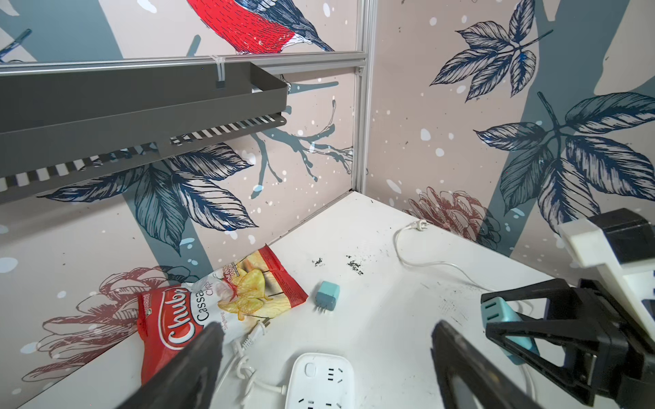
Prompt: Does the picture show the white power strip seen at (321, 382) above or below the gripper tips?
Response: The white power strip seen at (321, 382) appears below the gripper tips in the picture.

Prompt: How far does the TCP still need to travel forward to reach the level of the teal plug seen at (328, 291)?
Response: It's 285 millimetres.

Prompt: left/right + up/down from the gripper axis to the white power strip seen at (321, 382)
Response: It's 4 millimetres left and 295 millimetres down in the gripper's frame.

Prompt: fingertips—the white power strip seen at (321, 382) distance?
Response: Close to 323 millimetres.

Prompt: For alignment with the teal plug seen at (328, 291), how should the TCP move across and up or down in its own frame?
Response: The sideways and vertical offset from the gripper's axis to the teal plug seen at (328, 291) is 10 millimetres right and 286 millimetres down.

